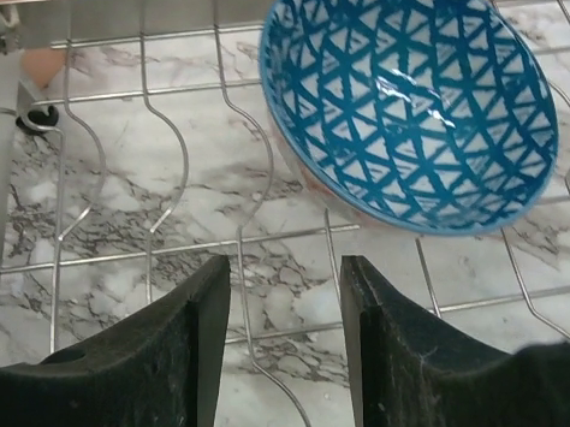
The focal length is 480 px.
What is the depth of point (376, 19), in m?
0.205
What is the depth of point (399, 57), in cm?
21.7
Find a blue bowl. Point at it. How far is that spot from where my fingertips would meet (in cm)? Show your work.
Where the fingertips would meet: at (286, 263), depth ≈ 14.9 cm
Blue bowl: at (408, 98), depth ≈ 22.0 cm
Ahead = object depth - fingertip depth = 22.0 - 14.9 = 7.1 cm
Right of the fingertips ≈ 5.4 cm
Down from the fingertips ≈ -6.8 cm
Straight-line distance = √(ahead² + right² + down²) = √(7.1² + 5.4² + (-6.8)²) = 11.2 cm
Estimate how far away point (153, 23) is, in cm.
24.2
